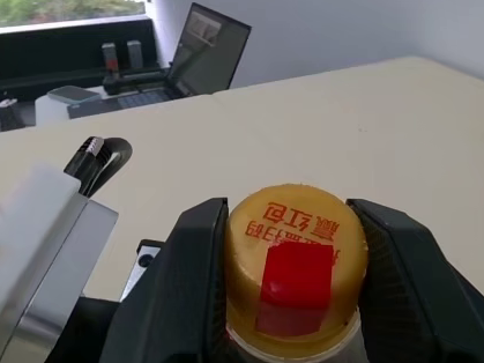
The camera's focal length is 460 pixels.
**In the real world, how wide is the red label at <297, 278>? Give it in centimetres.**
1.1 centimetres

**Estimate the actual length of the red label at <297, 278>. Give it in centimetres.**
1.7 centimetres

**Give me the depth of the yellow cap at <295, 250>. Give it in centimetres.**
8.0 centimetres

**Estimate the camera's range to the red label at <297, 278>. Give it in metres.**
0.076 metres

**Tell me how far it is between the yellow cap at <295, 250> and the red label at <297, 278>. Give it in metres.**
0.005 metres

